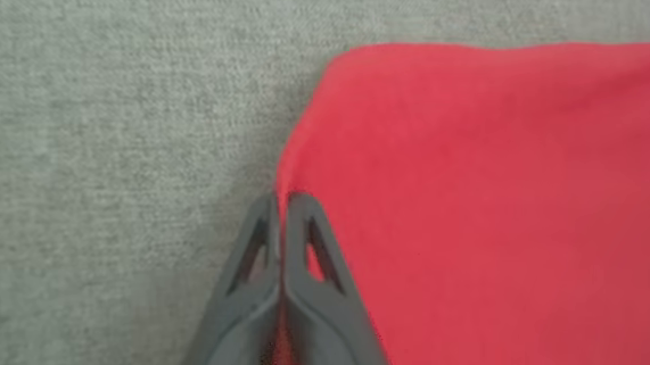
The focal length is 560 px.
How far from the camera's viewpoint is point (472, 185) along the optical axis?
0.14 meters

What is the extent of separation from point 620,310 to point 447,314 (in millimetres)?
50

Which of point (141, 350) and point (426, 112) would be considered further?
point (426, 112)

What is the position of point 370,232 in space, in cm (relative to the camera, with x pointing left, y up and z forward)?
(-0.9, -1.1, 12.0)

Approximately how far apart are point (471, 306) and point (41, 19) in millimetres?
106

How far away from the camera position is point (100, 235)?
9.6cm

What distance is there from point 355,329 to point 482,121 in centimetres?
8.5

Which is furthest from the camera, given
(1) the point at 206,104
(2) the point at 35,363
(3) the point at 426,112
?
(3) the point at 426,112

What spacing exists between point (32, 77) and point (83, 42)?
1.2 centimetres

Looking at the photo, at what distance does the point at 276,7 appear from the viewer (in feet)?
0.41

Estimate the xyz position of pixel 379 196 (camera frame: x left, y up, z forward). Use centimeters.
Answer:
(-1.2, -0.3, 12.4)

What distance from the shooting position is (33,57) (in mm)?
99

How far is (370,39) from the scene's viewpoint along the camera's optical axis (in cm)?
13.3

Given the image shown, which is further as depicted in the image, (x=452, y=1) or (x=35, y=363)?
(x=452, y=1)

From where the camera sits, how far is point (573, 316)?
0.439ft

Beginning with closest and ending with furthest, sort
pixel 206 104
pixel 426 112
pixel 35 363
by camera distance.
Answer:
pixel 35 363
pixel 206 104
pixel 426 112

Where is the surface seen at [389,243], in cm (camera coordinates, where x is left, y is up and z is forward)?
(-1.3, -1.3, 12.2)

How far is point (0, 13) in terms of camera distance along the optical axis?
9.8 centimetres

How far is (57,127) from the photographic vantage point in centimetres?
9.7

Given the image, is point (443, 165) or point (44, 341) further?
point (443, 165)

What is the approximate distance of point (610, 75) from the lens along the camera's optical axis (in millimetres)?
165

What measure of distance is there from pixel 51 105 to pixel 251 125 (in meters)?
0.04

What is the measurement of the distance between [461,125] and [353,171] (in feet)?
0.11
